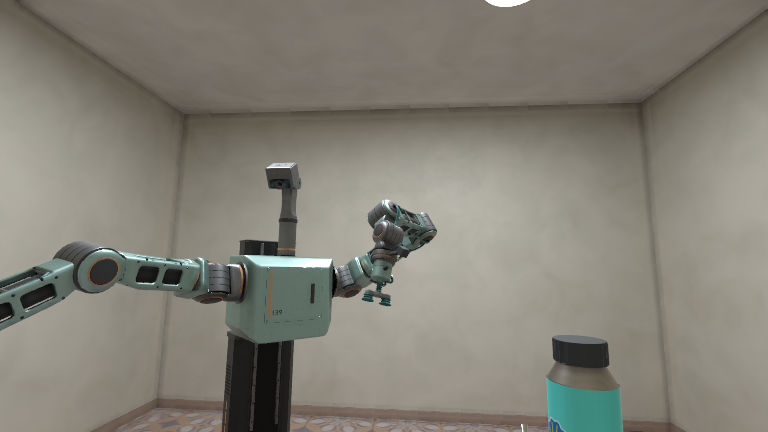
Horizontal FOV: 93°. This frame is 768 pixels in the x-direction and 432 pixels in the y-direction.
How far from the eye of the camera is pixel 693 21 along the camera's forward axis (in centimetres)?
204.8

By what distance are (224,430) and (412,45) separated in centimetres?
221.6

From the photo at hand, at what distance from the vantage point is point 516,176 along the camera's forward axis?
3.033 metres

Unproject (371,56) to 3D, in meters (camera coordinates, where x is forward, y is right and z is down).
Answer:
(2.426, -0.083, -1.061)

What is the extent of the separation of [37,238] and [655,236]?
4.157m

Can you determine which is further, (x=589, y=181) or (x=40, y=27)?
(x=589, y=181)

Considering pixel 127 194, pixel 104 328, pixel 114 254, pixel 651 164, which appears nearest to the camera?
pixel 114 254

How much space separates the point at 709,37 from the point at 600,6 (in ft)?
2.737

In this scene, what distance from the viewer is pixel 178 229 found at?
3.223 m

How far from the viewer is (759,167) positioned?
6.515 feet

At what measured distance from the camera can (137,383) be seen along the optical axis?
2813mm

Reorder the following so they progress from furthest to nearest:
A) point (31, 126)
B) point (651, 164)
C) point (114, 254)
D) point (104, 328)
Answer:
1. point (651, 164)
2. point (104, 328)
3. point (31, 126)
4. point (114, 254)

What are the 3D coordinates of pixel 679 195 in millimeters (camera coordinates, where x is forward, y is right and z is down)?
(2589, 2096, -145)

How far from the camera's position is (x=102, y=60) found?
8.194 feet

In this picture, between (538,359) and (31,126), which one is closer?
(31,126)

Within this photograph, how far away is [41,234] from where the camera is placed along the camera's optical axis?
82.33 inches

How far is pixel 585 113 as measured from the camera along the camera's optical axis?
306.0 centimetres

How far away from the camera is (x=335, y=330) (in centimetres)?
297.8

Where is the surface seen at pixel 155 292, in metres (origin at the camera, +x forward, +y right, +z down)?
(3.007, -1.883, 0.630)

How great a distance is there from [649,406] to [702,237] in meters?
1.314

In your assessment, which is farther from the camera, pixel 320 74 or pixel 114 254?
pixel 320 74

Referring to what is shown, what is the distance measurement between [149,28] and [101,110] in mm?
736

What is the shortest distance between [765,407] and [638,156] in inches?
71.71
